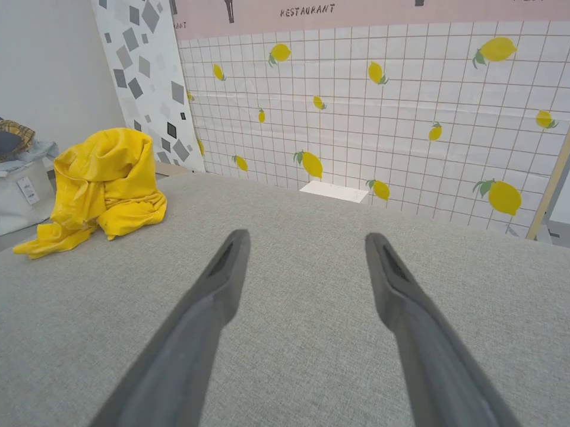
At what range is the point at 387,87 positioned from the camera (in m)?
0.780

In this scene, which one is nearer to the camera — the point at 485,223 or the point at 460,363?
the point at 460,363

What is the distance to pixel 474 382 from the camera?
0.055 meters

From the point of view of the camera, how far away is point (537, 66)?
0.593 metres

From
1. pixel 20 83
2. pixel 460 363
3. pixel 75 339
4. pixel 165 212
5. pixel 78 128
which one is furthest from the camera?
pixel 78 128

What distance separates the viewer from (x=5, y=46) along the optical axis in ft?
4.425

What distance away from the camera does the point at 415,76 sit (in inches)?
28.84

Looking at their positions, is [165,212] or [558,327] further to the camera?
[165,212]

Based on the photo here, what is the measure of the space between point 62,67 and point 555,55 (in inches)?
80.60

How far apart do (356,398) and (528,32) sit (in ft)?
2.600

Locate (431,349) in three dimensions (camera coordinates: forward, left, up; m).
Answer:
(0.064, -0.033, -0.031)

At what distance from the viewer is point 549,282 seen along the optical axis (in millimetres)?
268

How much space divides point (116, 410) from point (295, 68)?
97.7 cm

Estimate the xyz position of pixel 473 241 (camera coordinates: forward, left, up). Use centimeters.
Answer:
(33.5, -22.3, -3.4)

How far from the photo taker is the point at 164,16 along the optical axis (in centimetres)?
107.1

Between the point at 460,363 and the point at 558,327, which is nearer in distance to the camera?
the point at 460,363

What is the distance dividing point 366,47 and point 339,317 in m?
0.760

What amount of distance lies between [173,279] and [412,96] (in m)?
0.739

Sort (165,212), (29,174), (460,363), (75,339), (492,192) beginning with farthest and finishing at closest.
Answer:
1. (29,174)
2. (492,192)
3. (165,212)
4. (75,339)
5. (460,363)

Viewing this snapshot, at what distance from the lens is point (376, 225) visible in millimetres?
379

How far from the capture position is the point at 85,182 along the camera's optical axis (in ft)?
1.280

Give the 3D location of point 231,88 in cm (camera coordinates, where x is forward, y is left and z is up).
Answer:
(106.3, 19.0, 45.3)

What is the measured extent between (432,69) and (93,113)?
1.811 metres
